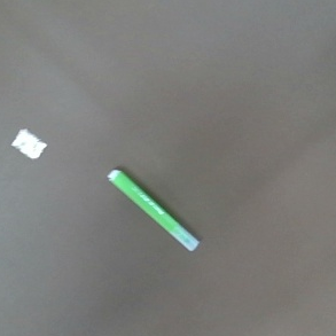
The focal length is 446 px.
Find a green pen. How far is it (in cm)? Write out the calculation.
Pixel: (153, 209)
Edges: (112, 172), (194, 248)
Apparent size = sqrt((194 - 112)^2 + (248 - 172)^2) = 112 px
True size: about 13.4 cm
Depth = focal length * true size / apparent size = 446 * 13.4 / 112 = 53.4 cm
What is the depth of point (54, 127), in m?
0.491
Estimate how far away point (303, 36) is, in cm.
43.7
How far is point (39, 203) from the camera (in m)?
0.529
